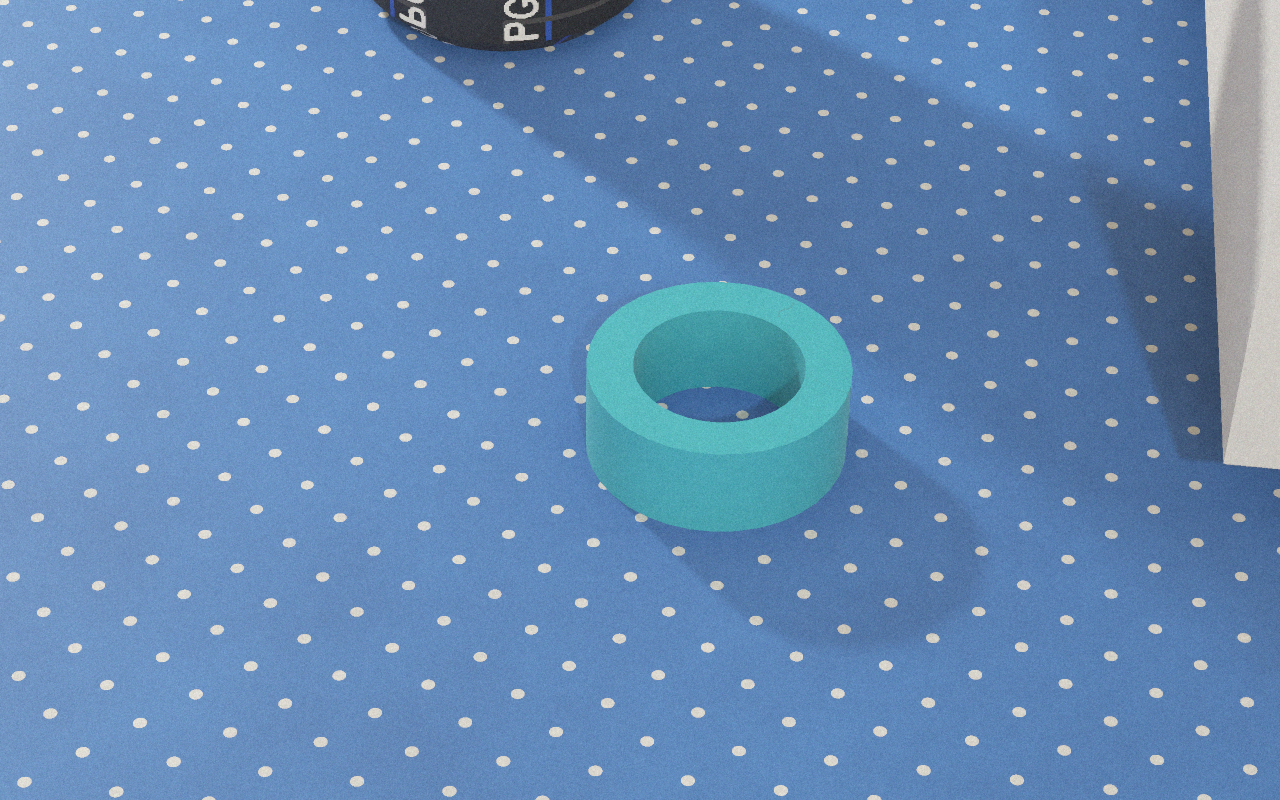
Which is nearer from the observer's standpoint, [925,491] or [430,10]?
[925,491]

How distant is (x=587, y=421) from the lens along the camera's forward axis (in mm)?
542

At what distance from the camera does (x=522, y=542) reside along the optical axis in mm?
529

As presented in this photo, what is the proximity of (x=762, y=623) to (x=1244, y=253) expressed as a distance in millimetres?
108

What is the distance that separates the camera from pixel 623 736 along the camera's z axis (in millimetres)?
494

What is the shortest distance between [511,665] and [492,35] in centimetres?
18.3

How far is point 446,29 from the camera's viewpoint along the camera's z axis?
64.0cm

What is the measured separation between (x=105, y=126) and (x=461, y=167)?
78 millimetres

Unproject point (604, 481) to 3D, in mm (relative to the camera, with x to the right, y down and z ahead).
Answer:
(-7, 15, 540)

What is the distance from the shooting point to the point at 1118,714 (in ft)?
1.640

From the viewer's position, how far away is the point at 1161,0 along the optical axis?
0.668m

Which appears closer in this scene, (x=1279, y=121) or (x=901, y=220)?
(x=1279, y=121)

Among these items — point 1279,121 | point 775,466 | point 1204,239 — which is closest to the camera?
point 1279,121

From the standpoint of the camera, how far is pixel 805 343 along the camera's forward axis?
544 mm

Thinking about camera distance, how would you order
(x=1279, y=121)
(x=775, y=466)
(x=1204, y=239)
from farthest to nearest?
(x=1204, y=239), (x=775, y=466), (x=1279, y=121)

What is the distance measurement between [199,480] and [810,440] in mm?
114

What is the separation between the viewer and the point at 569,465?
545 mm

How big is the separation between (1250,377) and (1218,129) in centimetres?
9.0

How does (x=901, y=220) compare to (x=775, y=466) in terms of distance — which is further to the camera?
(x=901, y=220)

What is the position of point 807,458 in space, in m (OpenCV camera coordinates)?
(0.030, 0.011, 0.528)

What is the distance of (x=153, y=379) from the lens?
562 millimetres

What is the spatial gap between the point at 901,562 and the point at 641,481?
0.049 meters

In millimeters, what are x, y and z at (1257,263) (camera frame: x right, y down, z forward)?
(105, -23, 498)
